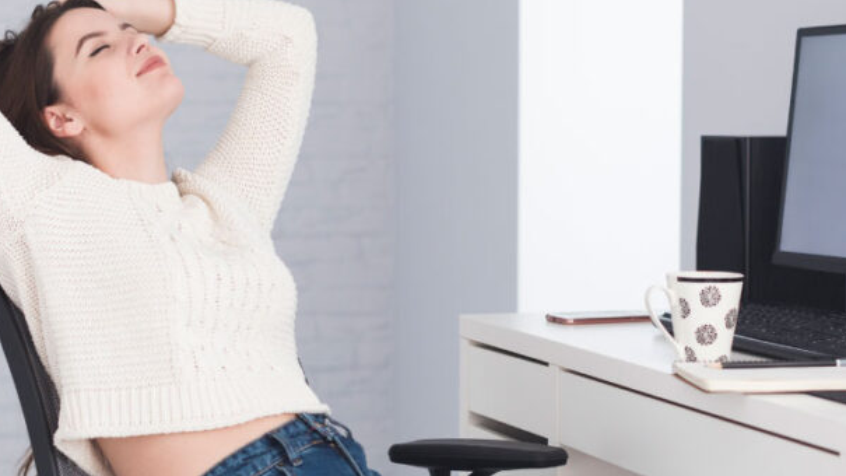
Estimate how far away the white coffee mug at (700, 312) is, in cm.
166.4
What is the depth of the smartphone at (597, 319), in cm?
215.8
